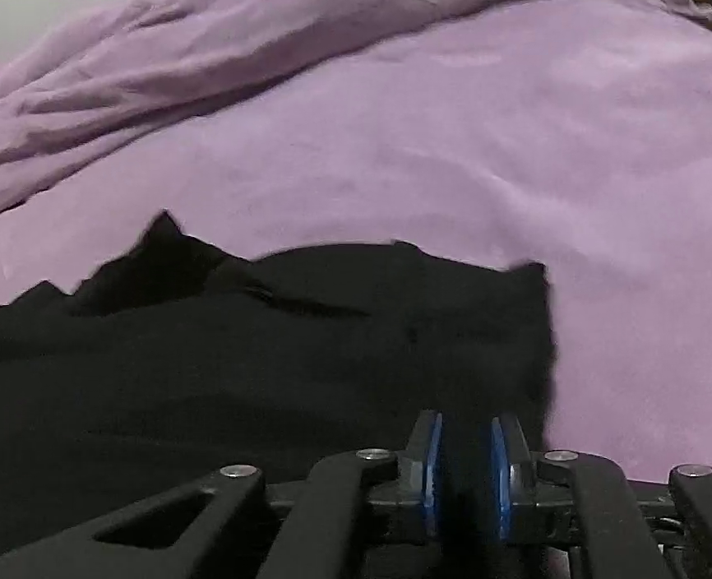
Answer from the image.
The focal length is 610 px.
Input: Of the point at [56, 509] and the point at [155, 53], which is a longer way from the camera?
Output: The point at [155, 53]
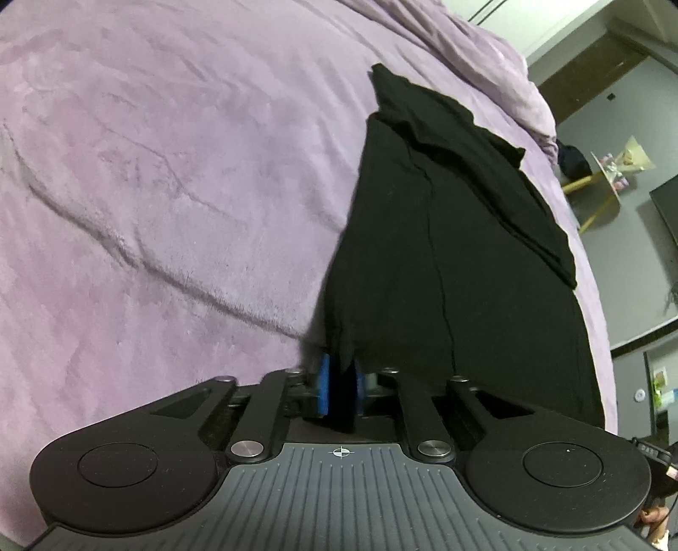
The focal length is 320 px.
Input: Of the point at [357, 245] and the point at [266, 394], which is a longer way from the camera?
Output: The point at [357, 245]
